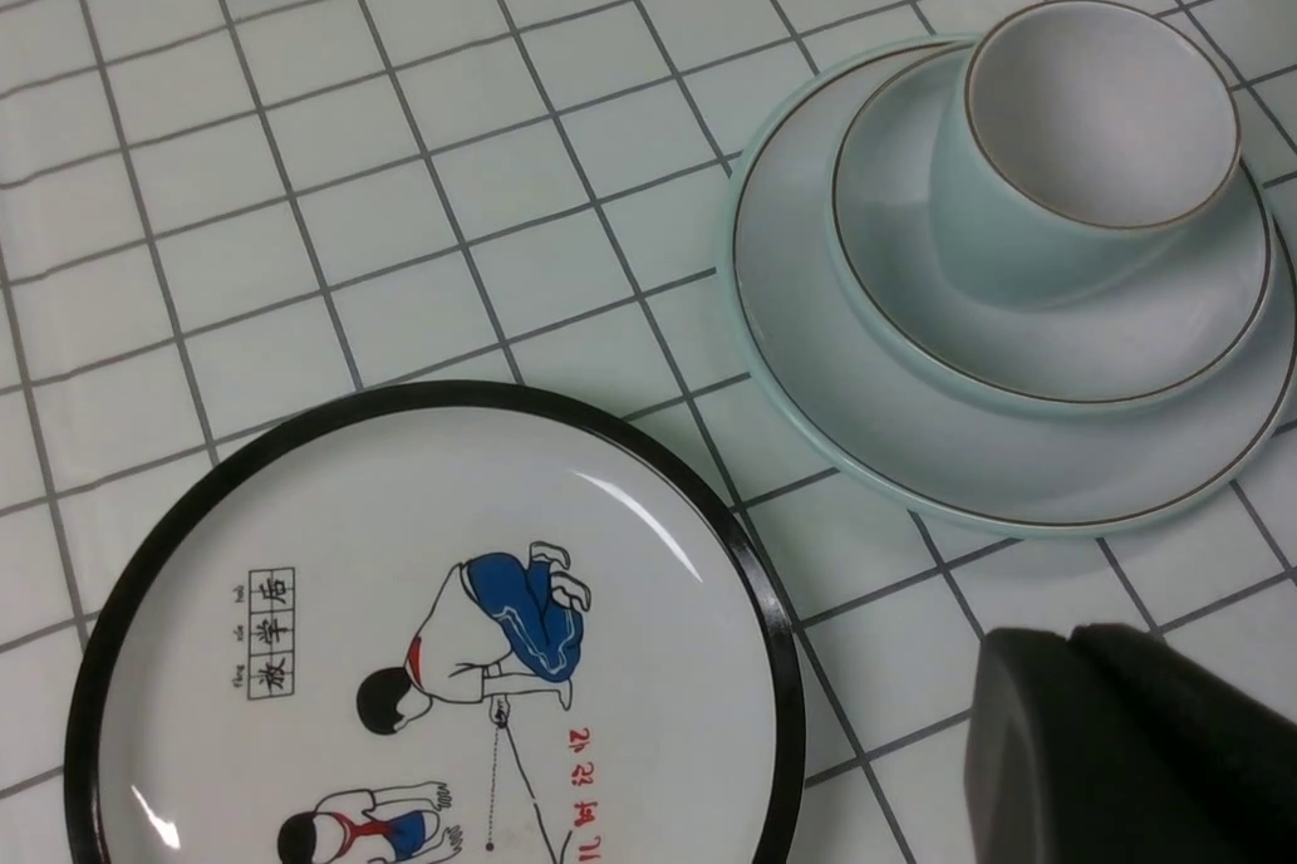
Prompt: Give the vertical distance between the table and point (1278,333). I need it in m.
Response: around 0.018 m

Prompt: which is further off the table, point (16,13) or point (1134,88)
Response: point (1134,88)

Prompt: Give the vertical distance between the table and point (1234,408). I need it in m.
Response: around 0.017 m

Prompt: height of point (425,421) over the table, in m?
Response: around 0.018 m

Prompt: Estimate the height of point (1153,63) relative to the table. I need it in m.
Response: around 0.082 m

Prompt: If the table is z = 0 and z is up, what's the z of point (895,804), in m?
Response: around 0.000 m

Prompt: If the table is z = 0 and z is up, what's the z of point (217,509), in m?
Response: around 0.020 m

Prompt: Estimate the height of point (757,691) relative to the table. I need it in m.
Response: around 0.015 m

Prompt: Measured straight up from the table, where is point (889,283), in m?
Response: around 0.026 m

